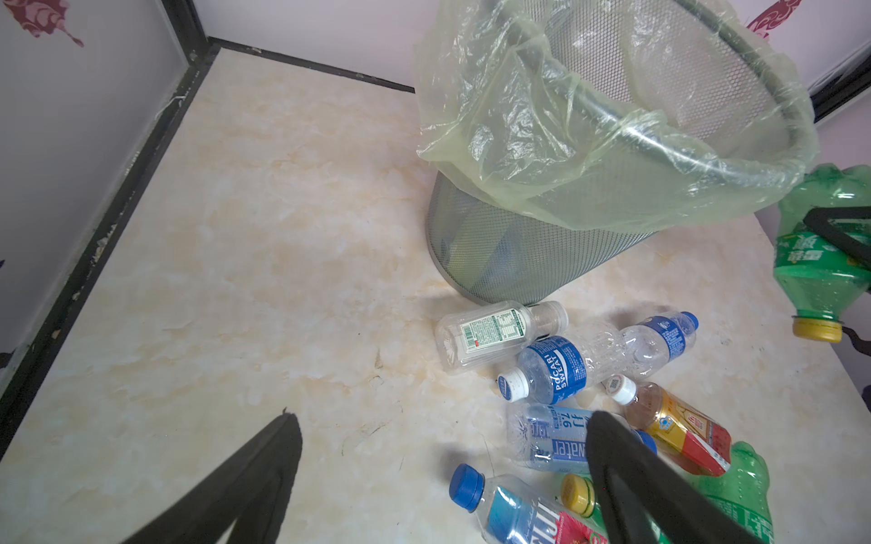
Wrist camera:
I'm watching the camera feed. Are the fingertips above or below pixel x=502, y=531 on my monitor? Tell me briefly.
In the image, the fingertips are above pixel x=502, y=531.

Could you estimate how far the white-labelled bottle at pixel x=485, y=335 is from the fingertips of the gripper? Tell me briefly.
approx 23.7 centimeters

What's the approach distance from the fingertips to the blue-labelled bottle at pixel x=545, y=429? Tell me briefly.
Around 13.6 centimeters forward.

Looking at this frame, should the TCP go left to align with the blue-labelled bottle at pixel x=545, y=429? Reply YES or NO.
NO

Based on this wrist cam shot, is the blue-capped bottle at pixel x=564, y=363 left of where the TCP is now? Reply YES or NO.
NO

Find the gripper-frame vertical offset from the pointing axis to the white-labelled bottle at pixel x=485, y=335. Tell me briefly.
Go 12.5 centimeters down.

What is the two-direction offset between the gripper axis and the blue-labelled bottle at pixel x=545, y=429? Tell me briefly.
Go 10.7 centimeters right and 18.8 centimeters down.

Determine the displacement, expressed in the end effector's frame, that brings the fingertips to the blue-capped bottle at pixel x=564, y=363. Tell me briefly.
Go 13.6 centimeters right, 15.3 centimeters down and 18.3 centimeters forward.

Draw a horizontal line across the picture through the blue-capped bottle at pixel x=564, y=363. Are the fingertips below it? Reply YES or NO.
YES.

